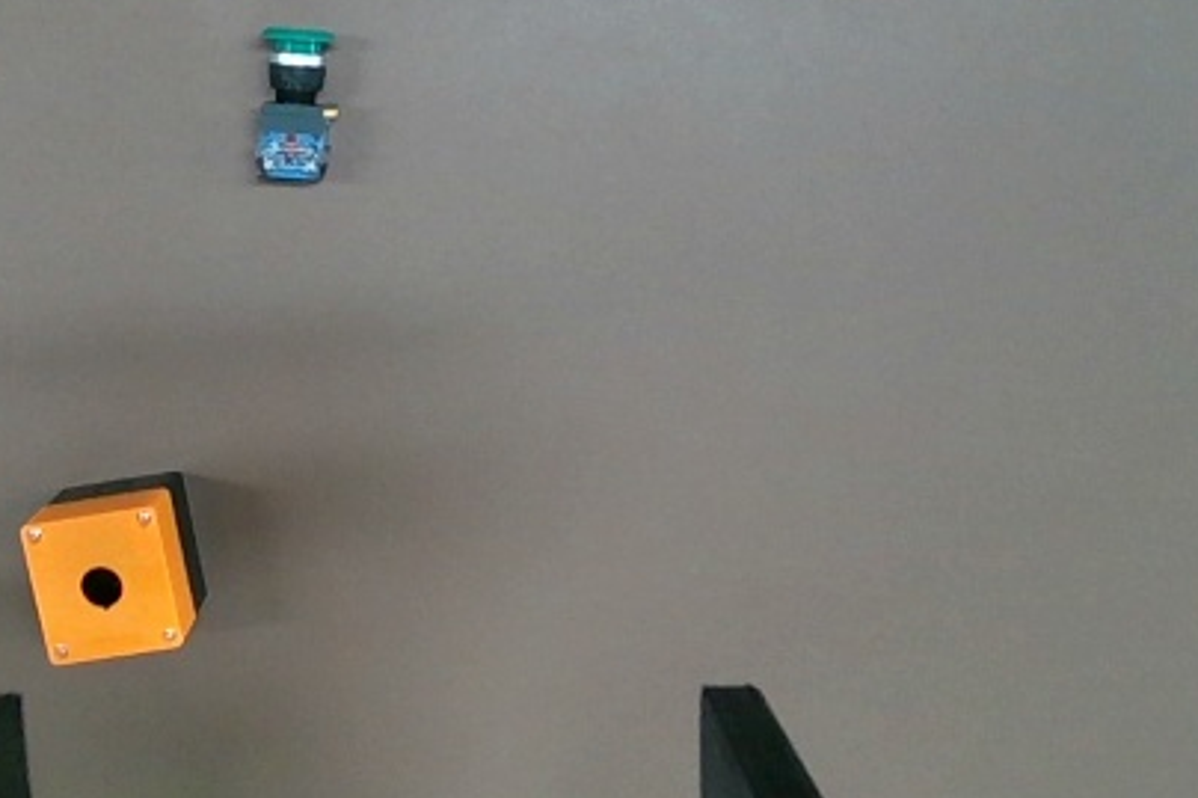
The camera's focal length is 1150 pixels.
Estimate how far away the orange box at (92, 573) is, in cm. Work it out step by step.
True size ≈ 8.4 cm
Edge pixels: (32, 585), (196, 555)
Size in the image = √((196 - 32)² + (585 - 555)²) = 167 px
Depth = focal length × true size / size in the image = 1150 × 8.4 / 167 = 57.8 cm
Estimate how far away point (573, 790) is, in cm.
67.2
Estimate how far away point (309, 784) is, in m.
0.674
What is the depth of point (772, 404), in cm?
63.6
